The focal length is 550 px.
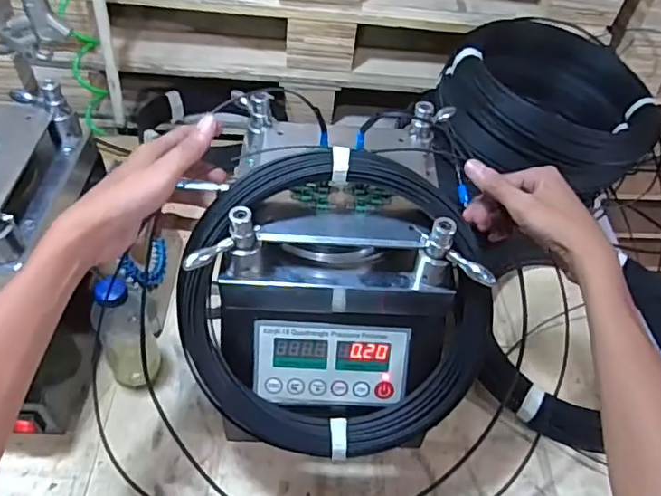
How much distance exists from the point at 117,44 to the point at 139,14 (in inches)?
4.91

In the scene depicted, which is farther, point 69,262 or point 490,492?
point 490,492

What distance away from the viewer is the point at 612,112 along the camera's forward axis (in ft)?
2.98

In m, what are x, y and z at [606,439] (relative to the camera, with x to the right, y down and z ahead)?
(0.199, 0.138, 0.399)

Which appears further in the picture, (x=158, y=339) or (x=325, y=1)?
(x=325, y=1)

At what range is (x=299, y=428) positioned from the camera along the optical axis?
0.53 metres

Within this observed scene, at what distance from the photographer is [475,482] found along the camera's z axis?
2.077 ft

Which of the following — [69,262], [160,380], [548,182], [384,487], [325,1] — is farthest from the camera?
[325,1]

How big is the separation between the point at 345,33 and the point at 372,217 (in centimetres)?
57.8

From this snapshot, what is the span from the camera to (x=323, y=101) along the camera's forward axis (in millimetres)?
1082

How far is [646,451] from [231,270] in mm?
350

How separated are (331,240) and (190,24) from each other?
0.81 meters

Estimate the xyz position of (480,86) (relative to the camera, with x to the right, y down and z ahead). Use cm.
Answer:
(21.2, -22.8, 78.1)

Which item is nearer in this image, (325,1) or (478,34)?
(478,34)

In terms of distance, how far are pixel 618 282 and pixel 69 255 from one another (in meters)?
0.42

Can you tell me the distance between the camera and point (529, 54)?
96.0 cm

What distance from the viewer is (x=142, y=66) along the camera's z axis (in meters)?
1.03

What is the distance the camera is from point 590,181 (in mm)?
815

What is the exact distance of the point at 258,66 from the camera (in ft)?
3.37

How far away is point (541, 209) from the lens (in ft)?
1.59

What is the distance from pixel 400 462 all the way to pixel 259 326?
24.3 centimetres

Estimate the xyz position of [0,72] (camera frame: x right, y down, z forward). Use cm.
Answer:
(-63.1, -33.5, 106.4)

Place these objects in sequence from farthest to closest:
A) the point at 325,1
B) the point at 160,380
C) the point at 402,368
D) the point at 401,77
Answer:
the point at 401,77
the point at 325,1
the point at 160,380
the point at 402,368
